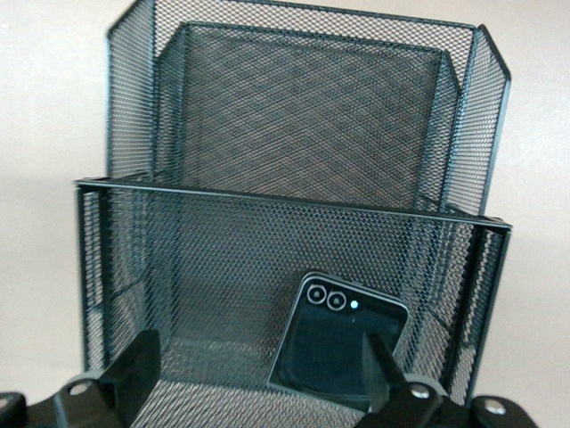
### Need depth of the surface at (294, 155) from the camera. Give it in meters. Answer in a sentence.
From the viewpoint of this photo, the surface at (294, 155) is 0.338 meters away.

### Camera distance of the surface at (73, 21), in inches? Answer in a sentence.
The surface at (73, 21) lies at roughly 12.6 inches from the camera.

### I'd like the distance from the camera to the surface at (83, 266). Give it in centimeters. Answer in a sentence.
The surface at (83, 266) appears at a camera distance of 21.1 centimeters.

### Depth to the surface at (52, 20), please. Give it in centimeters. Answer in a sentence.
The surface at (52, 20) is at a depth of 31.9 centimeters.

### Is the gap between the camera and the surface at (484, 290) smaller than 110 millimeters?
Nope.

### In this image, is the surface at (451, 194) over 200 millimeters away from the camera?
Yep.

